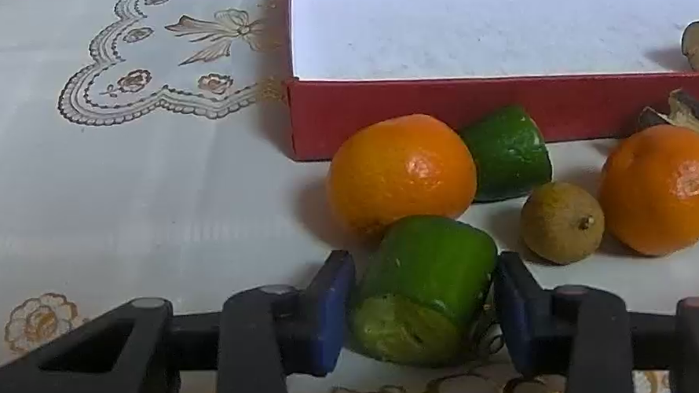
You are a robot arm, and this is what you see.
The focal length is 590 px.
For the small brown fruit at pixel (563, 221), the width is 2.7 cm.
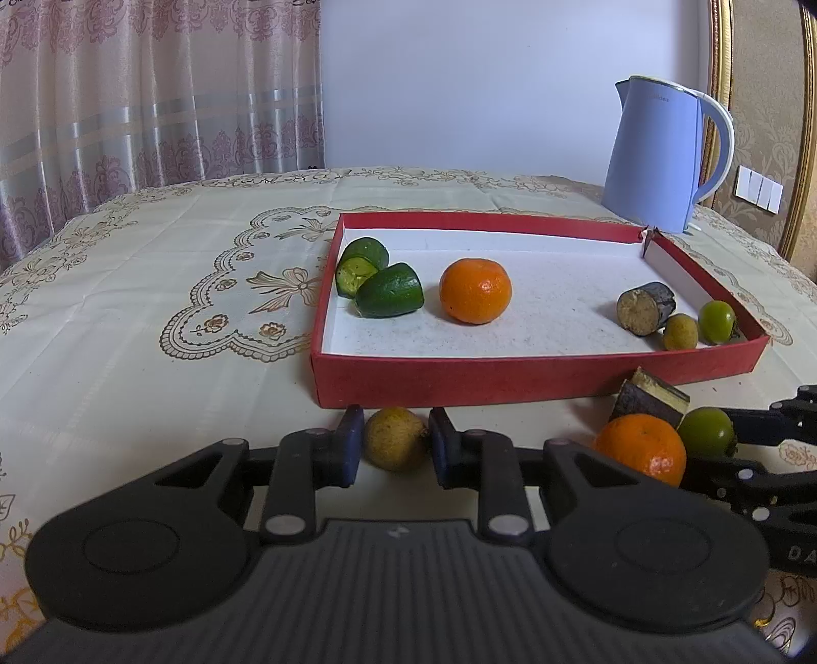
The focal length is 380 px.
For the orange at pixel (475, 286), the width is 4.5 cm.
